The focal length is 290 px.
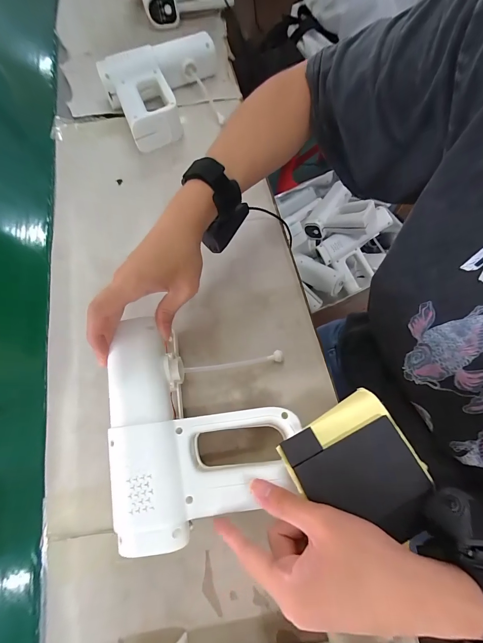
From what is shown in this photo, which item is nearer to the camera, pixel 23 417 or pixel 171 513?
pixel 171 513

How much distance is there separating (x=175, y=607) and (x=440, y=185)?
18.07 inches

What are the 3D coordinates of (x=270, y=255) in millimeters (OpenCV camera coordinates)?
(42, -94, 419)

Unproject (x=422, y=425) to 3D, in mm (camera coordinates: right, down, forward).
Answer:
(231, 133, 374)

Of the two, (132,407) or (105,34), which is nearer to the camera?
(132,407)

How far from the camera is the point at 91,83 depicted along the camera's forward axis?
1.817ft

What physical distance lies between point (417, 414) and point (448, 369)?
0.073 meters

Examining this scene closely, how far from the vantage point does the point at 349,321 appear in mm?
519

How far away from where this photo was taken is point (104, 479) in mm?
324

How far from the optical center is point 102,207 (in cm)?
47.8

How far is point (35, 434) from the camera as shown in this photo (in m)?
0.387

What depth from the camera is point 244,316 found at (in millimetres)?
391

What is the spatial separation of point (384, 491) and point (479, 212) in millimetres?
242

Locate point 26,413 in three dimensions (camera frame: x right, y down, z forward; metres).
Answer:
(-0.285, 0.122, 0.389)

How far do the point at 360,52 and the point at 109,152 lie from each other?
16.27 inches

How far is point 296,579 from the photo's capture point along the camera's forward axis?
0.190 m

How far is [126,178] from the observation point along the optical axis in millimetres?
487

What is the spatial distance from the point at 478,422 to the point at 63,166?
0.691 m

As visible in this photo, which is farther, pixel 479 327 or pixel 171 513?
pixel 479 327

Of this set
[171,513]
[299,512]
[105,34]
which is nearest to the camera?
[299,512]

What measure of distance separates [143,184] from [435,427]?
556mm

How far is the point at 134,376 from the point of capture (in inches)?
11.25

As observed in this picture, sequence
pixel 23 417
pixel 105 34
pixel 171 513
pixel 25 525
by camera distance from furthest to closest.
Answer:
1. pixel 105 34
2. pixel 23 417
3. pixel 25 525
4. pixel 171 513
